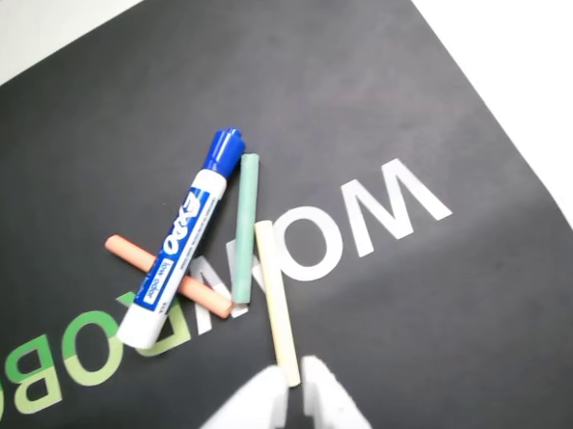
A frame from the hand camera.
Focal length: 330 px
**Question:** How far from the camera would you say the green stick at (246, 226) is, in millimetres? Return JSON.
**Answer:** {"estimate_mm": 176}

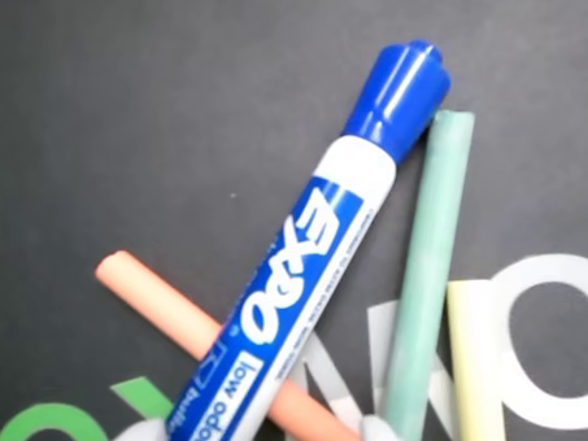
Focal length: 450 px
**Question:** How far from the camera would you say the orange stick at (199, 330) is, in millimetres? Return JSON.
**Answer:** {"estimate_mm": 111}

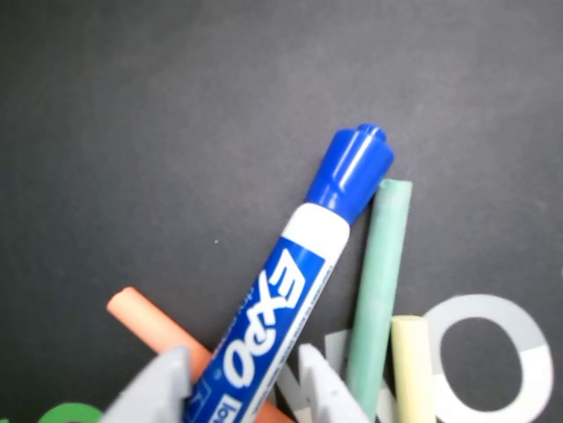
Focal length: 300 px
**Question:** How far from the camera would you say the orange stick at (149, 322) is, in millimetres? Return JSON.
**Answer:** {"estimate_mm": 94}

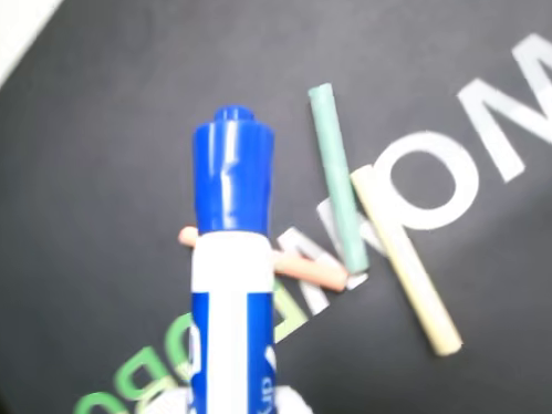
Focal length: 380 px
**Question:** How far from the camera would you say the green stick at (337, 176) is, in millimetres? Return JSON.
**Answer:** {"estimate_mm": 163}

